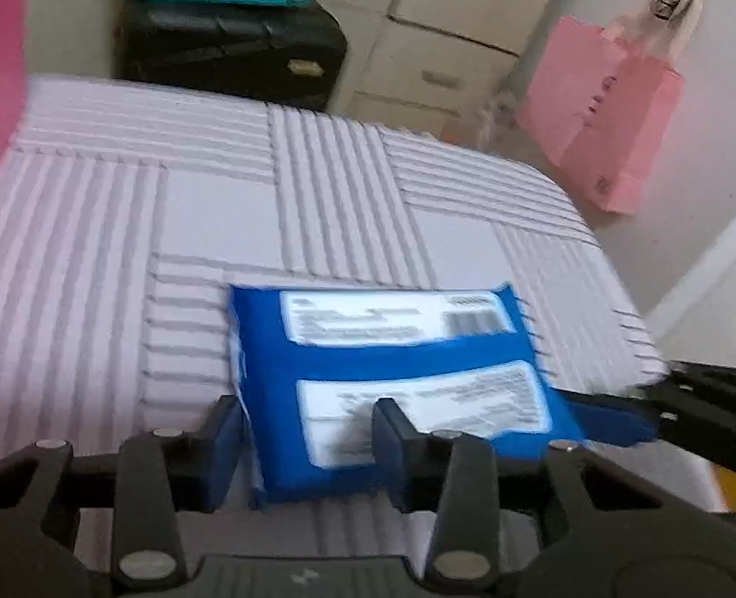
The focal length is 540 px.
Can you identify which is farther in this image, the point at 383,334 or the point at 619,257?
the point at 619,257

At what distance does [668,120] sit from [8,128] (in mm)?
851

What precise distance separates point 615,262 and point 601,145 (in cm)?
19.8

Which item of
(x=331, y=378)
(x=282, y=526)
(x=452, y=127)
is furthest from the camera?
(x=452, y=127)

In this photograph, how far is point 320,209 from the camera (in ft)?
0.82

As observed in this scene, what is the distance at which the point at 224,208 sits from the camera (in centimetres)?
22.5

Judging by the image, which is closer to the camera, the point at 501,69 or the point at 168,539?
the point at 168,539

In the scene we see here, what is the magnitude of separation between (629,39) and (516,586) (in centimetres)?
96.5

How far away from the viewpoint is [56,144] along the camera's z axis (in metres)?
0.21

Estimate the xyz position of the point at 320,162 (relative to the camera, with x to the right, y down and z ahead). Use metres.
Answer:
(-0.024, -0.072, 0.275)

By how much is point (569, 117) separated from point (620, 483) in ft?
2.98

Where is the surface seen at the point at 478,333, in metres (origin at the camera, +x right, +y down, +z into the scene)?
(0.042, 0.013, 0.200)

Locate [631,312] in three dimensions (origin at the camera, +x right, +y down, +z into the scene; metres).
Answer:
(0.165, 0.009, 0.306)

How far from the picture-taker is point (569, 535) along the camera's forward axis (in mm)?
67

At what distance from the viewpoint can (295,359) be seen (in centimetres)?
17.0

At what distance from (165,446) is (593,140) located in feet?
2.89

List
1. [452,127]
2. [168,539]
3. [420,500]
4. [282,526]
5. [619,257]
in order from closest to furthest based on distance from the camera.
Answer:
[168,539] < [420,500] < [282,526] < [619,257] < [452,127]

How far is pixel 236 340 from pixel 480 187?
20.0 cm

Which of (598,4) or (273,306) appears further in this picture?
(598,4)

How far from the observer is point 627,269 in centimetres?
83.2

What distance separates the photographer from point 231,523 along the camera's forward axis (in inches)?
5.62

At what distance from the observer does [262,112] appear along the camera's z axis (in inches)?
11.34

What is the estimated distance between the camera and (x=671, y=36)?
697mm
